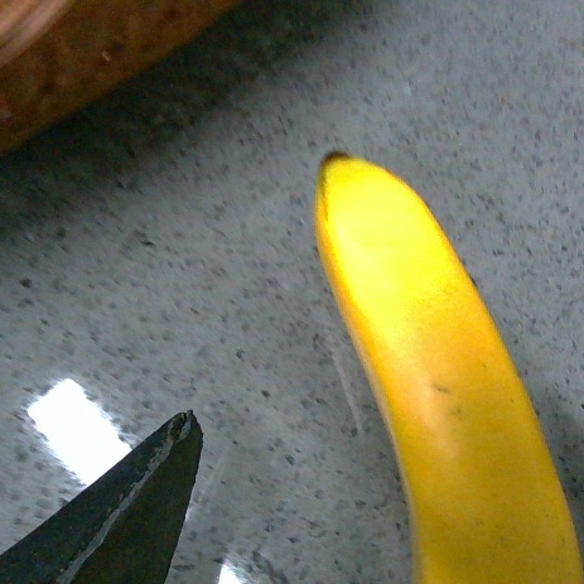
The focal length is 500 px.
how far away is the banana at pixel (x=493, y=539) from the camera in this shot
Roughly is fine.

~4 in.

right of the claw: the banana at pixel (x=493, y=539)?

Yes.

